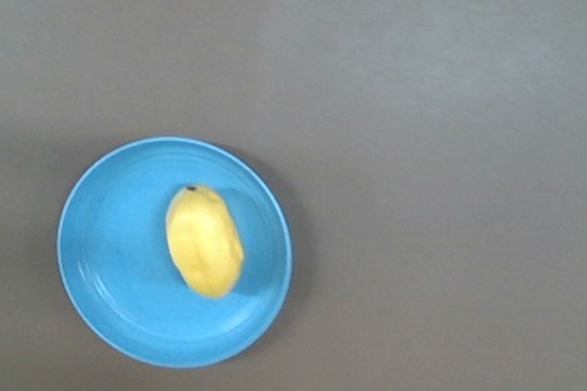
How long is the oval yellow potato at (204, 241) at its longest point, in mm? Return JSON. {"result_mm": 89}
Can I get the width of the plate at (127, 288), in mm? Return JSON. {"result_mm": 198}
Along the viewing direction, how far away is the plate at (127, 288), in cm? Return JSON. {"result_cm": 53.3}
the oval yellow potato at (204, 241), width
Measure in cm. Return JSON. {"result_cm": 5.2}
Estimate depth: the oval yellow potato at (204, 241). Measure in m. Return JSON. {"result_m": 0.455}
